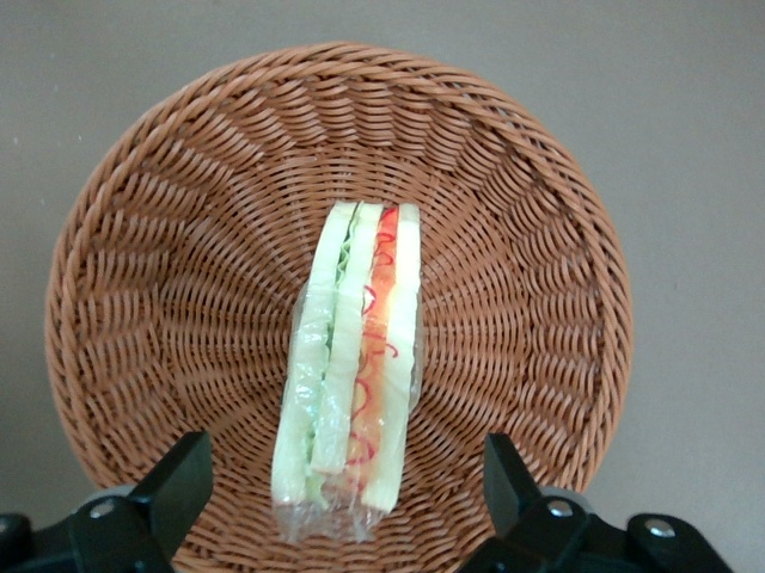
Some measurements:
the basket located at (x=157, y=239) left-right offset ... left: 11 cm
gripper-frame vertical shift to the basket located at (x=157, y=239) ... up: 7 cm
the basket located at (x=157, y=239) camera distance ... 25 cm
end effector tip to the sandwich located at (x=353, y=371) distance ... 3 cm
